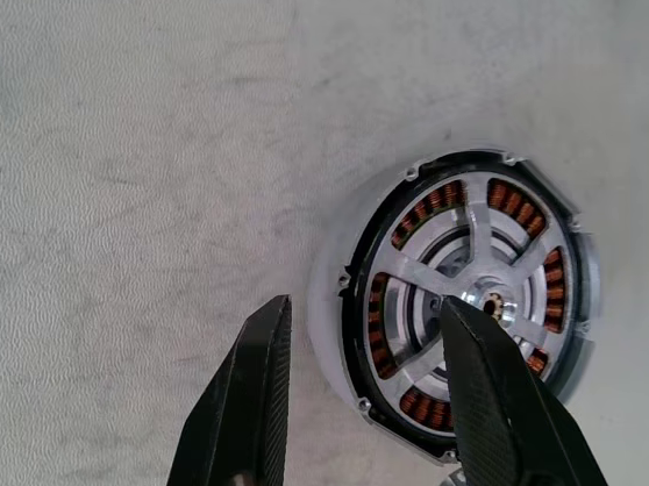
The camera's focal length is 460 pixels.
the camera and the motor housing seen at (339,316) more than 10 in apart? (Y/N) N
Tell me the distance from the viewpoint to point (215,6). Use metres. 0.143
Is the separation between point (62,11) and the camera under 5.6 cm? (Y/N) N
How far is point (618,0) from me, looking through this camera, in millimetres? 209
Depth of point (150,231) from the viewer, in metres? 0.136
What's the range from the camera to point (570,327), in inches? 5.7
